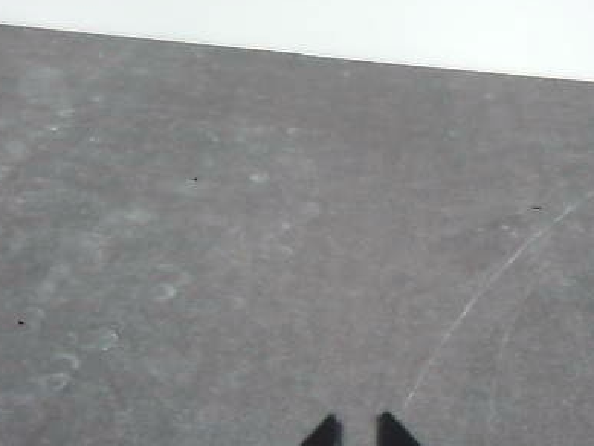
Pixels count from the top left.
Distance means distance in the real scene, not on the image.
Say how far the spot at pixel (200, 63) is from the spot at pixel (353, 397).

Just about 45.5 cm.

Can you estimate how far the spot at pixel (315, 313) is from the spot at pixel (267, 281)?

Best guess: 3.6 cm.

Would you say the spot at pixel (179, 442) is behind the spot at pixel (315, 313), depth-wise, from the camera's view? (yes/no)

No

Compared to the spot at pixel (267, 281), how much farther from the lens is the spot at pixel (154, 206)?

by 6.2 cm

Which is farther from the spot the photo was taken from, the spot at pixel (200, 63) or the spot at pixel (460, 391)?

The spot at pixel (200, 63).

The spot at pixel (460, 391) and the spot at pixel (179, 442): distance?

Somewhere around 12.2 cm.

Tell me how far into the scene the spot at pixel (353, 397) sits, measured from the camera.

29.2 cm, roughly.

